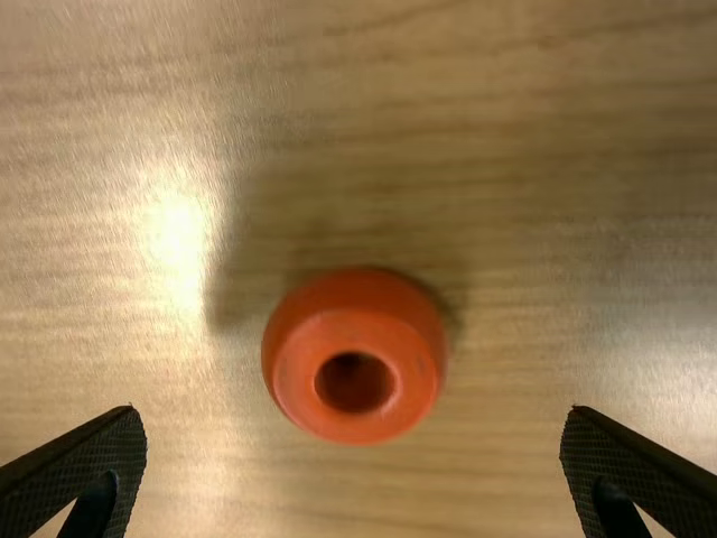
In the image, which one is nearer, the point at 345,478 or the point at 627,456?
the point at 627,456

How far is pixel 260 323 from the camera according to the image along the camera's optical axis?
0.367 feet

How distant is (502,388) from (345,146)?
77 mm

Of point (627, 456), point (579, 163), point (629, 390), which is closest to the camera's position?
point (627, 456)

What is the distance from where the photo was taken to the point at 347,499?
0.139 metres

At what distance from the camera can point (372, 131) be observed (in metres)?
0.091

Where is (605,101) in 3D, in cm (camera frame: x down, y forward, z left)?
(-3.4, 8.7, -5.2)

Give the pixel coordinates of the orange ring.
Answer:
(355, 355)

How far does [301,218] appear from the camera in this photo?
100mm

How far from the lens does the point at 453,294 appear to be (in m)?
0.107

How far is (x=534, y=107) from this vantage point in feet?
0.289

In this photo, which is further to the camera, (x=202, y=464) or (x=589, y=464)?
(x=202, y=464)

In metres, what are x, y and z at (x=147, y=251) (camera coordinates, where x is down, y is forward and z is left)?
(-0.005, 0.105, 0.049)

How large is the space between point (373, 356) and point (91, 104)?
0.267ft

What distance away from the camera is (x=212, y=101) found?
0.090m

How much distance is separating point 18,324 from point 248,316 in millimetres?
63

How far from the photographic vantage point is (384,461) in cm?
13.1

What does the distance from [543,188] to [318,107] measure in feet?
0.170
